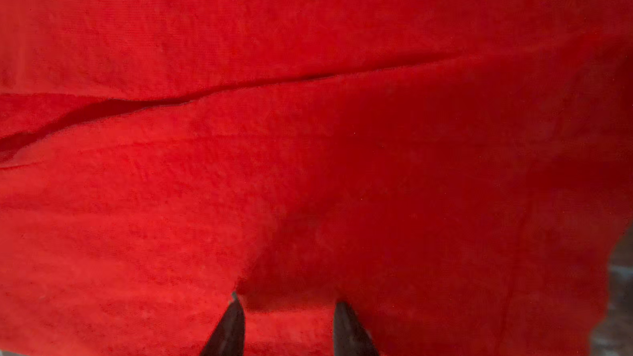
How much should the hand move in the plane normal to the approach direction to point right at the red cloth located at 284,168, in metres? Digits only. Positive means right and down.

[0.001, -0.046]

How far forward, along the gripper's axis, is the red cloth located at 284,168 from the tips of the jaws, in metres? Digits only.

0.015

